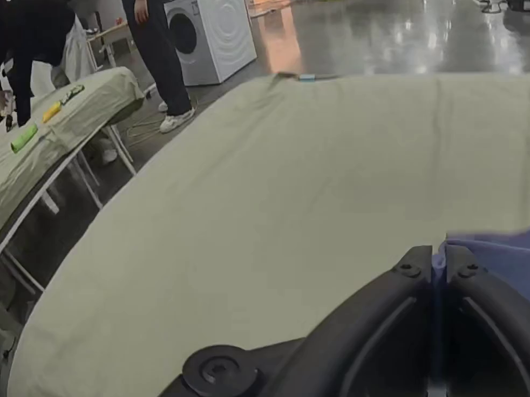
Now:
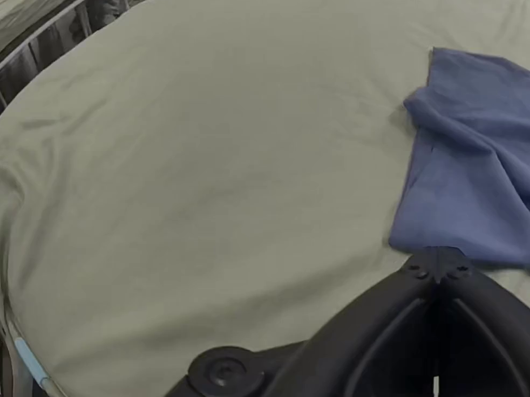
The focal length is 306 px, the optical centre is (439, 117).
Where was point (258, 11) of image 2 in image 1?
[208, 250]
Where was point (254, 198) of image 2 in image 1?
out of view
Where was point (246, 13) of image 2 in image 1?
[196, 255]
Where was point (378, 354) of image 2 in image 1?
on the gripper
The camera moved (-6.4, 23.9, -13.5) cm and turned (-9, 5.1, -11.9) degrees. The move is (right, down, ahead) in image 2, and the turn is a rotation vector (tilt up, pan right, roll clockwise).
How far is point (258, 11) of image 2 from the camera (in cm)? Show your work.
Match in image 1: (208, 250)
Lens distortion: too large to triangulate
Estimated depth ≈ 43.6 cm
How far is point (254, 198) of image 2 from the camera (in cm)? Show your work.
Match in image 1: out of view, so can't triangulate
Estimated depth ≈ 19.6 cm
